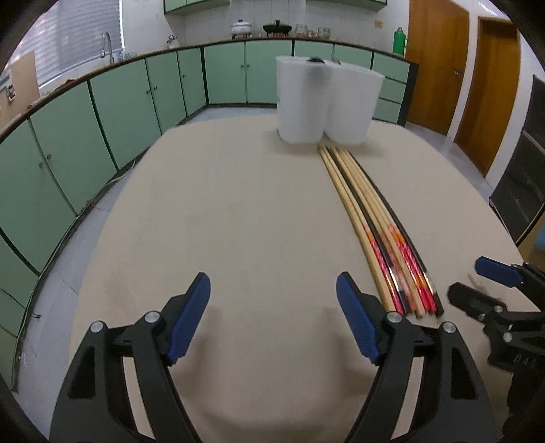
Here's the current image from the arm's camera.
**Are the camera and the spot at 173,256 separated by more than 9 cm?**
yep

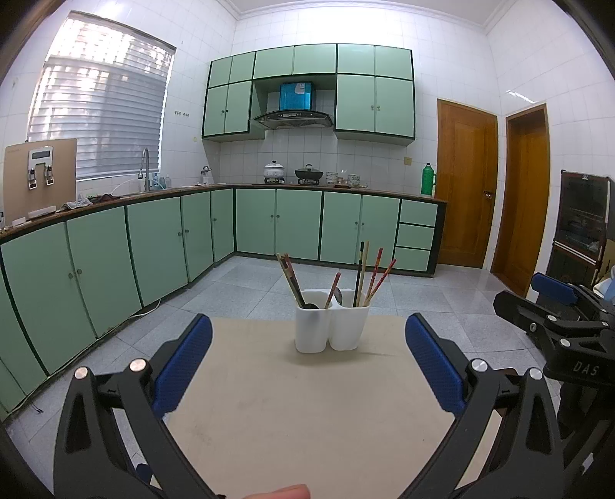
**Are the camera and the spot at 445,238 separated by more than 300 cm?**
nope

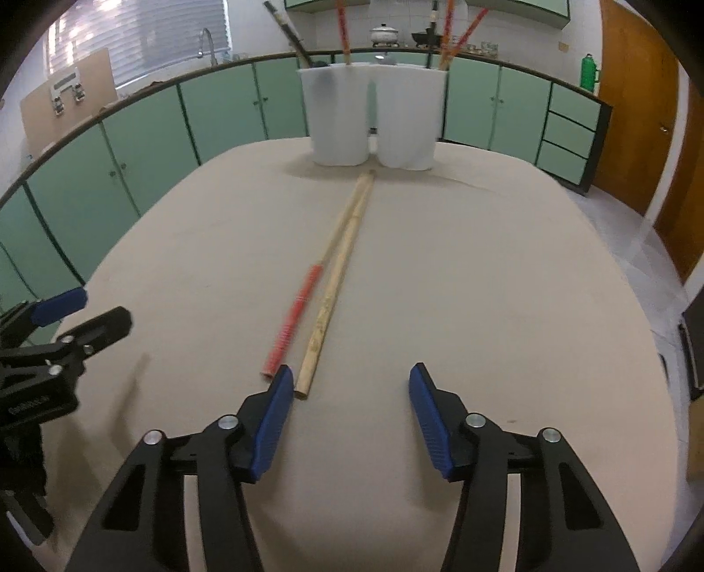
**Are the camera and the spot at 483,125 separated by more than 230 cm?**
nope

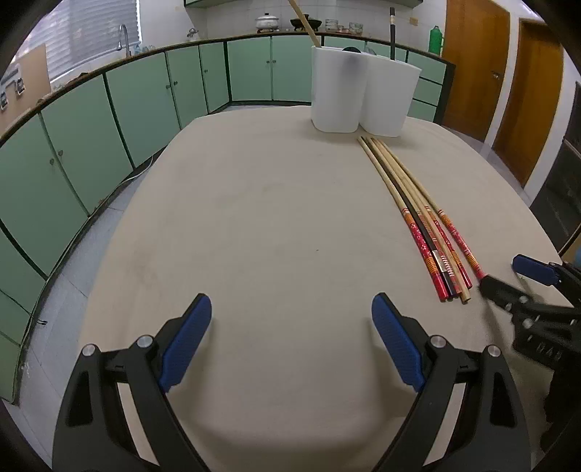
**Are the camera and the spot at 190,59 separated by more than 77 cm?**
yep

